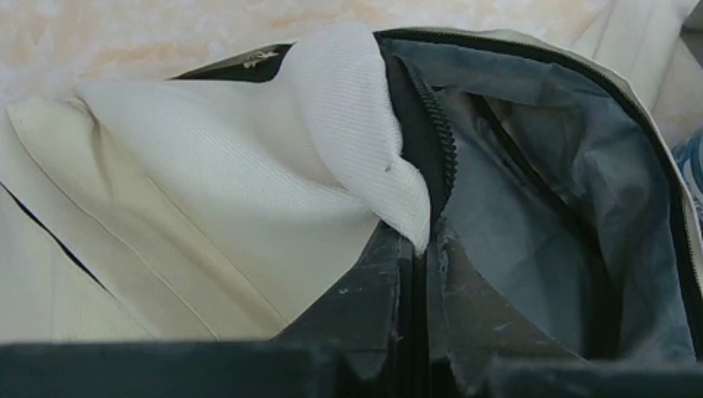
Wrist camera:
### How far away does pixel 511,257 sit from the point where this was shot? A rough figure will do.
37 cm

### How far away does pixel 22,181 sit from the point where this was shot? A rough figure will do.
35 cm

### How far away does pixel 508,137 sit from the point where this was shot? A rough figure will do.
38 cm

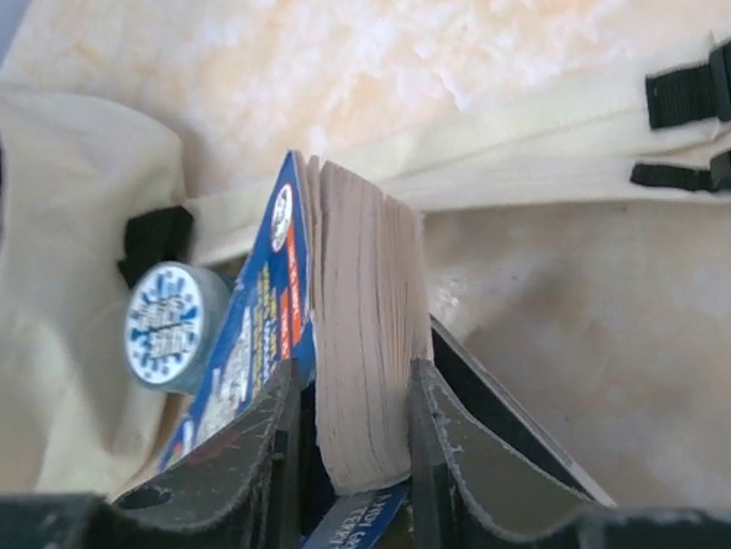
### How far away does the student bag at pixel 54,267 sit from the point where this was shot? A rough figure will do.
34 cm

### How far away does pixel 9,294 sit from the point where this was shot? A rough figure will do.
32 cm

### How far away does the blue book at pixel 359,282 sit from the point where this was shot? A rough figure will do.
16 cm

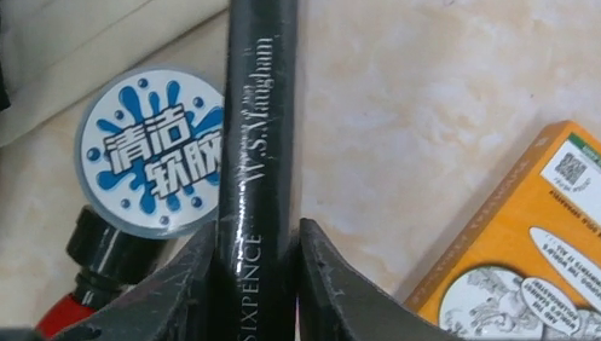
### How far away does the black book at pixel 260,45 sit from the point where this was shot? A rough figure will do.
12 cm

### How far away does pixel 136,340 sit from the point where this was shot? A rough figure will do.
7 cm

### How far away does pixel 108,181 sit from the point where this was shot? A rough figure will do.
18 cm

